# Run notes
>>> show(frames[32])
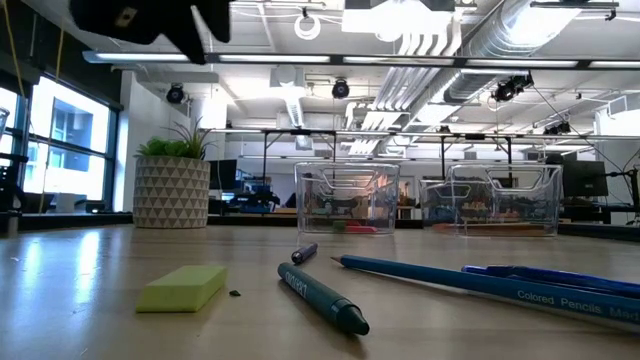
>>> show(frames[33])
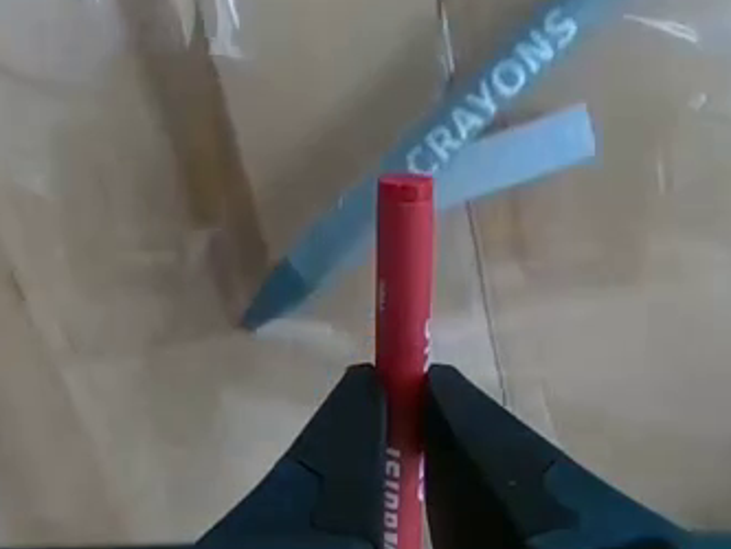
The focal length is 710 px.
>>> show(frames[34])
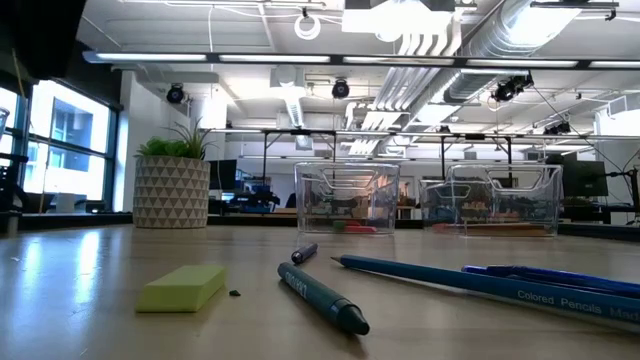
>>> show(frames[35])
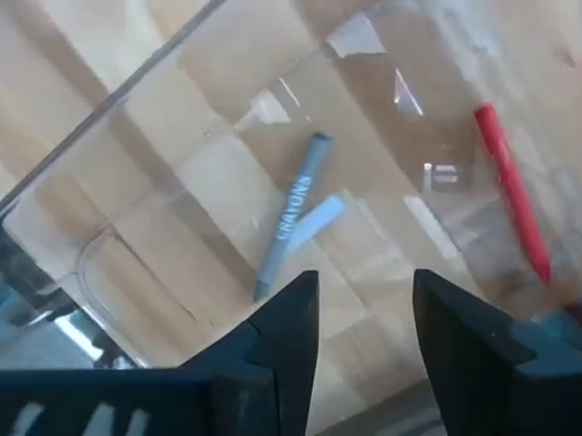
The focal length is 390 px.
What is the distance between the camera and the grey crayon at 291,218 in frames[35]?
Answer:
19.1 cm
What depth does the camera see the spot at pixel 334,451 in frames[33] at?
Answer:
7.6 cm
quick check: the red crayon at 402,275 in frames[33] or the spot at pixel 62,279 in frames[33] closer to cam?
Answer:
the red crayon at 402,275 in frames[33]
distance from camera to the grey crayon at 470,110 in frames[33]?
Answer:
11.4 cm
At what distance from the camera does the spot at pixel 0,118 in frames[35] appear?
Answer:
19.8 cm
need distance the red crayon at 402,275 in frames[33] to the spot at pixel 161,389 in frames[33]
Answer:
6.2 cm
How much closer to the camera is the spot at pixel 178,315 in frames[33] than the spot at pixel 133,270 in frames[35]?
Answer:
8.6 cm
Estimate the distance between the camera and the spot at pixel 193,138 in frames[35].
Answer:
18.7 cm
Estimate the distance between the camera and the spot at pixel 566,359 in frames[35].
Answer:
5.6 cm
